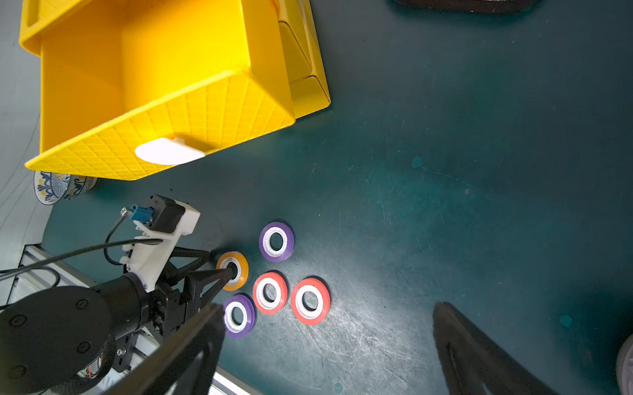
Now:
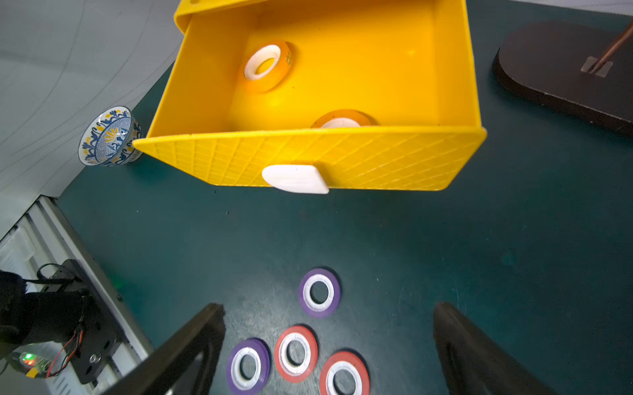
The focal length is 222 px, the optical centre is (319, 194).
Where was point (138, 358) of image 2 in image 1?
[155, 340]
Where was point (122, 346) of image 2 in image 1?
[140, 336]
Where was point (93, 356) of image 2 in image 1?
[119, 351]
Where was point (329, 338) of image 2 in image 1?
[293, 273]
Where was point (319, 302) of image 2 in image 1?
[278, 249]
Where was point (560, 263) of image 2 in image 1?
[458, 150]
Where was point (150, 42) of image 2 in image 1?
hidden
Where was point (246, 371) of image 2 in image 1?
[237, 319]
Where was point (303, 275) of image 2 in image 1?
[259, 232]
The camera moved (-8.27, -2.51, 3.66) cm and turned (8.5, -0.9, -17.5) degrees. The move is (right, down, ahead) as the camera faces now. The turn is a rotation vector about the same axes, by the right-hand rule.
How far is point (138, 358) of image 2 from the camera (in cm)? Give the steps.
Match in image 1: (155, 340)
Lens distortion: small, but non-square pixels can throw off triangulation
Depth by eye ~ 30.8 cm
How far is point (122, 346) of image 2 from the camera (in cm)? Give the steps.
Match in image 1: (140, 336)
Lens distortion: small, but non-square pixels can throw off triangulation
Depth by eye ~ 31.4 cm
